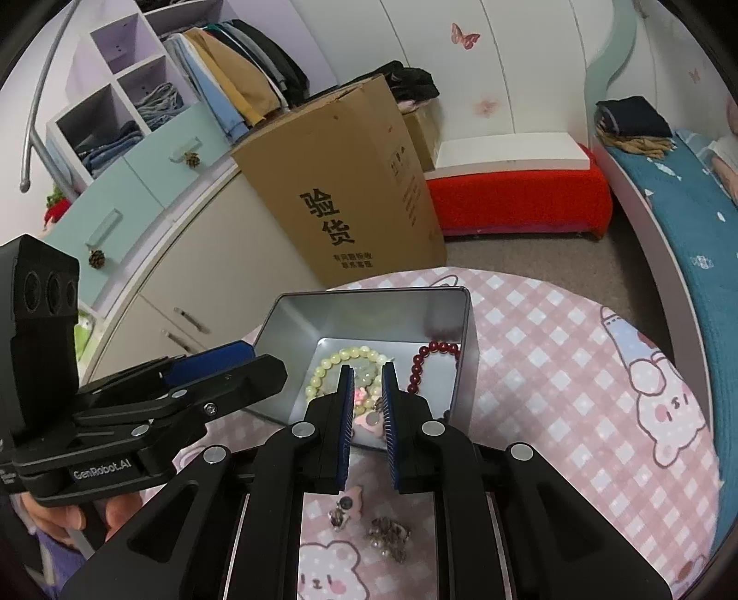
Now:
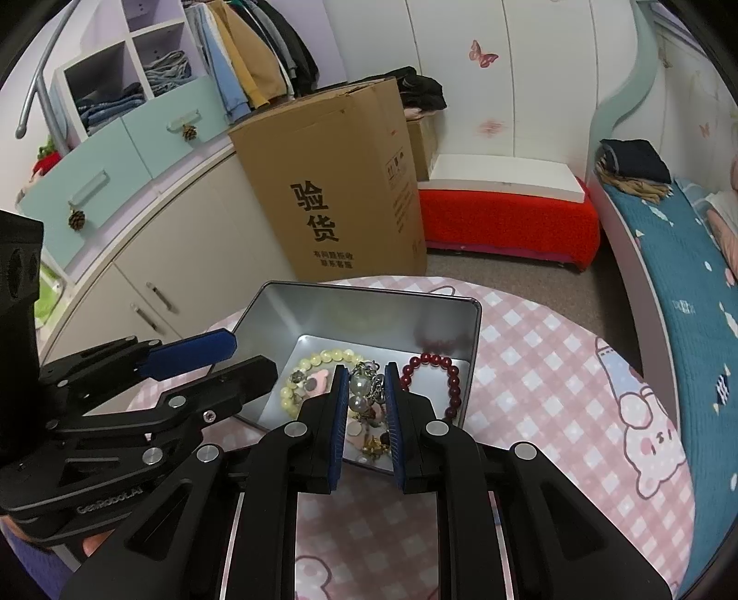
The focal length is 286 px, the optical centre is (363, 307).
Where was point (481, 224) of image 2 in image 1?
[493, 205]
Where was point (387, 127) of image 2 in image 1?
[383, 124]
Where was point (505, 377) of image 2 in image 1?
[512, 357]
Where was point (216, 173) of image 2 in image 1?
[225, 194]
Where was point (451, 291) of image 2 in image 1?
[454, 280]
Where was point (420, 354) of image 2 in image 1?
[428, 343]
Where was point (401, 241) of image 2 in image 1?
[416, 233]
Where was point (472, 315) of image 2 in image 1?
[463, 304]
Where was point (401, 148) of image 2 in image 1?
[401, 142]
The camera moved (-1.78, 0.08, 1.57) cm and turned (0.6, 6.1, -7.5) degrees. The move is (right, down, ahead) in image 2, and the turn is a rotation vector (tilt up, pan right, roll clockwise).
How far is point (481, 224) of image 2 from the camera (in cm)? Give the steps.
Same point in image 1: (493, 205)
Lens distortion: too large to triangulate
Estimated depth ≈ 104.7 cm
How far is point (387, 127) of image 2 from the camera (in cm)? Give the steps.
Same point in image 1: (383, 124)
Lens distortion: too large to triangulate
Estimated depth ≈ 66.6 cm
